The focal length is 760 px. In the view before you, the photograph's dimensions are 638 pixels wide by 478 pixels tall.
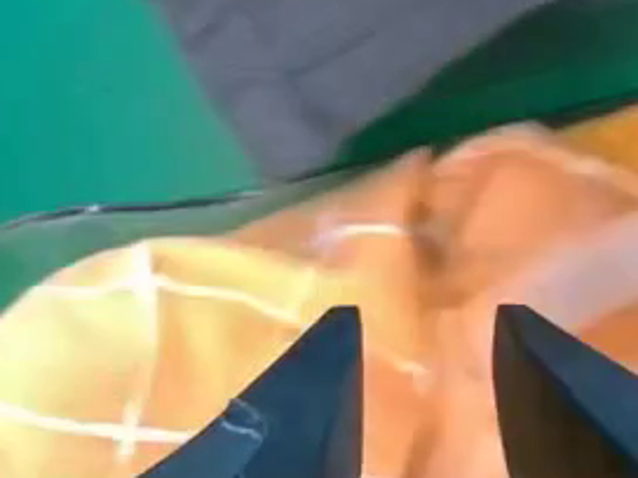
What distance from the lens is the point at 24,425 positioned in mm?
148

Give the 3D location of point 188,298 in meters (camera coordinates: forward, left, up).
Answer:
(0.155, 0.026, -0.012)

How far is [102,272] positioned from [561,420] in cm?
10.5

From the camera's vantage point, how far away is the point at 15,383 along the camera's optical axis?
14.9cm

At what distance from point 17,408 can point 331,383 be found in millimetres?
92

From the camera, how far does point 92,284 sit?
156 millimetres

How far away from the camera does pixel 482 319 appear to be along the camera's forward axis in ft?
0.491

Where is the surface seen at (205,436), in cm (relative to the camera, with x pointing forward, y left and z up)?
(6.9, 1.0, -1.8)

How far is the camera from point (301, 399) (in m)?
0.076

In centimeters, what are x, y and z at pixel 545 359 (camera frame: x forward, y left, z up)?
(8.6, -2.6, -1.4)

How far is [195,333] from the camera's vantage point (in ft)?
0.506

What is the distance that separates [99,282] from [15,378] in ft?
0.077

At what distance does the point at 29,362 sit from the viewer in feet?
0.494

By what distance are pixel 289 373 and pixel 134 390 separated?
78 millimetres

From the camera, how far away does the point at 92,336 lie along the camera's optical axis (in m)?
0.153

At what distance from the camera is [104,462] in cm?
14.8

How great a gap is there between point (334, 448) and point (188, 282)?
8.9 cm
